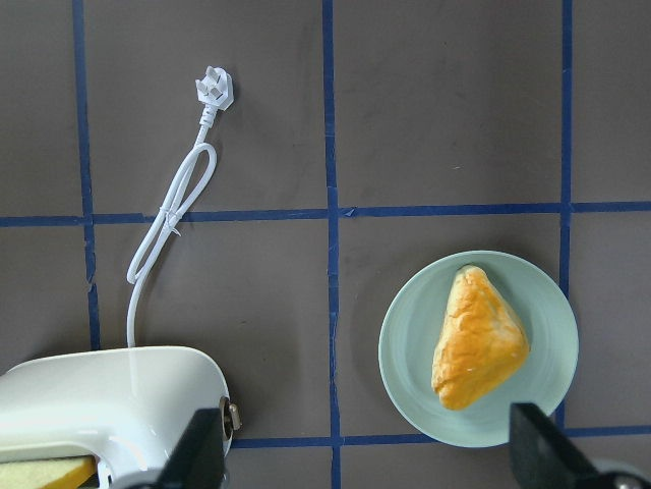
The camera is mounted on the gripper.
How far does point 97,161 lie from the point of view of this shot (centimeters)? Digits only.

46.7

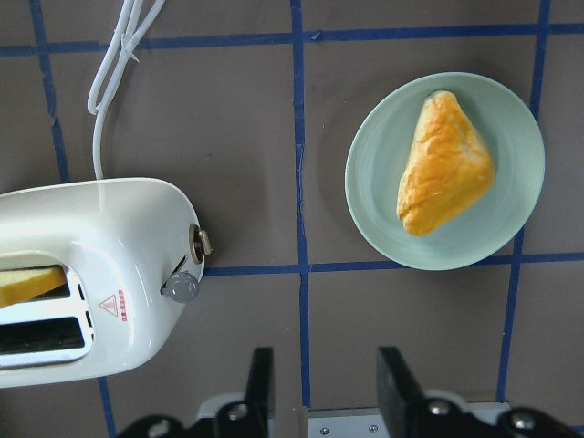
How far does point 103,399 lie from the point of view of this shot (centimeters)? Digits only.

50.9

